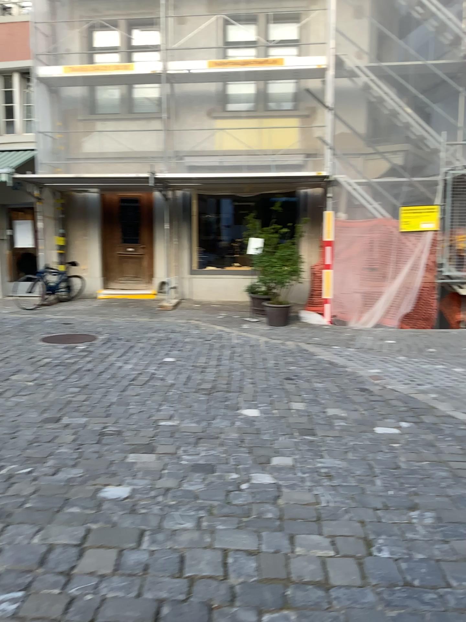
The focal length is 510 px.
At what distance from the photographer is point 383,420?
394 cm

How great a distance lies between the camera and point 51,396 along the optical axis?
433cm

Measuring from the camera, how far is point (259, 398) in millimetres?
4484

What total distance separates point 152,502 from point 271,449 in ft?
3.28

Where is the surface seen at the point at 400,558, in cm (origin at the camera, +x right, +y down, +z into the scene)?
(70, 106, 215)

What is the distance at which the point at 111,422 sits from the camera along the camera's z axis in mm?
3721

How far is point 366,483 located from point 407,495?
0.23 metres

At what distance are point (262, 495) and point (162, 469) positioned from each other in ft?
2.09

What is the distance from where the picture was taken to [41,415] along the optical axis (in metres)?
3.86

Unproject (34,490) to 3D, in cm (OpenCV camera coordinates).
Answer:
(-103, 97, 268)

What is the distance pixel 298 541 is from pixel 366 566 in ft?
0.98

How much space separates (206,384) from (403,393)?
71.6 inches

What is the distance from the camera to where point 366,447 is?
3.37m

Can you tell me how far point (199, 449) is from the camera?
3287 millimetres

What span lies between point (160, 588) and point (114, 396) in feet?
8.43

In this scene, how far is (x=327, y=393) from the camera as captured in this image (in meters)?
4.68

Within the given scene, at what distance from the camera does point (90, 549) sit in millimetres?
2152

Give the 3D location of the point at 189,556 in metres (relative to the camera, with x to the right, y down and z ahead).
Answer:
(-0.17, 1.03, 2.11)
